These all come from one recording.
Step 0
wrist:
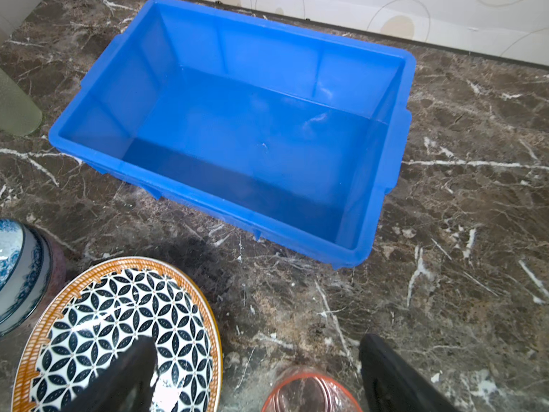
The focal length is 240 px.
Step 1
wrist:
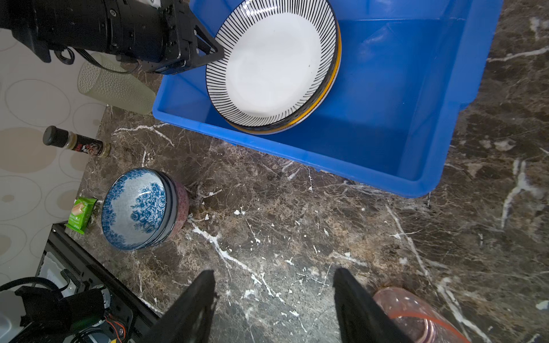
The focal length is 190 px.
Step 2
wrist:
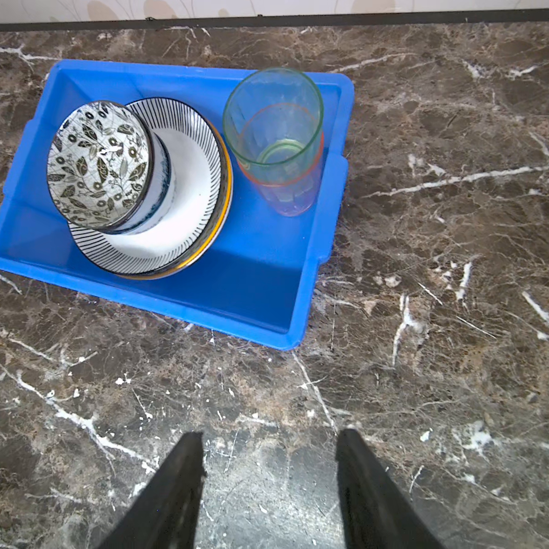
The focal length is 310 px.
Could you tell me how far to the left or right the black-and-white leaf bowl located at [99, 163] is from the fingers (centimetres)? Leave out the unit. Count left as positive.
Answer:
18.7
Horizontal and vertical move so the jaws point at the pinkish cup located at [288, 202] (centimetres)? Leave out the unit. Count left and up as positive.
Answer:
(-2.3, 0.4)
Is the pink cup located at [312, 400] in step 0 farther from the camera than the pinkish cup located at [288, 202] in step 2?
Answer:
No
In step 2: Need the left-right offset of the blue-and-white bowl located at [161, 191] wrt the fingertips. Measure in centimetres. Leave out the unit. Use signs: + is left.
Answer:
10.5
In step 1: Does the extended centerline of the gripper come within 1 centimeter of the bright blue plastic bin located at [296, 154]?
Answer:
No
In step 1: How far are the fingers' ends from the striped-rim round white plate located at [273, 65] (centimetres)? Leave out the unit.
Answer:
29.7
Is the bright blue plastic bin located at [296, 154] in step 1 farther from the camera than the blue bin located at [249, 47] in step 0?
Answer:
No
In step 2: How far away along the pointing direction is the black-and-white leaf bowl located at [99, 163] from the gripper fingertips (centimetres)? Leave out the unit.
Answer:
29.8
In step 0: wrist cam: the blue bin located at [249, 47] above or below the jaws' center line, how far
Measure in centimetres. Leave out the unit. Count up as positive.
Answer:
12.8
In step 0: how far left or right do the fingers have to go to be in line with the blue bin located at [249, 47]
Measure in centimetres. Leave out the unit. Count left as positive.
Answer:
0.8
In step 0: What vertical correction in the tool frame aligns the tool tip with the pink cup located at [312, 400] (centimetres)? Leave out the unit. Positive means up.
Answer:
-19.5
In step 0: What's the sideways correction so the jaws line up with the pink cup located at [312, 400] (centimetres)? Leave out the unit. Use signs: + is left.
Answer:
-5.9
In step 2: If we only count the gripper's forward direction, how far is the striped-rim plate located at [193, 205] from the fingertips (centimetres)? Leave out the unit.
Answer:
30.2
